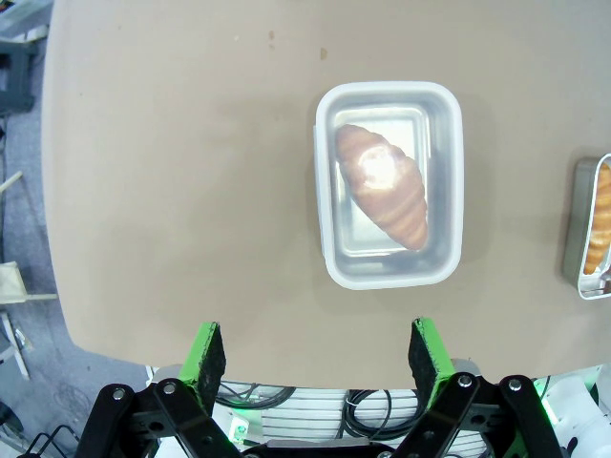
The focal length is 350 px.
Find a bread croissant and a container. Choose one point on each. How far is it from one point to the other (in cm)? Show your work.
Bread croissant: pixel (383, 176), depth ≈ 31.0 cm
Container: pixel (414, 114), depth ≈ 33.5 cm
Gap across the image ≈ 8.3 cm
Depth gap = 33.5 − 31.0 = 2.5 cm
Distance = √(gap across the image² + depth gap²) = √(8.3² + 2.5²) = 8.7 cm
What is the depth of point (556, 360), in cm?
41.5
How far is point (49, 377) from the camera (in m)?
1.203
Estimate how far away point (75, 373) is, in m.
1.188
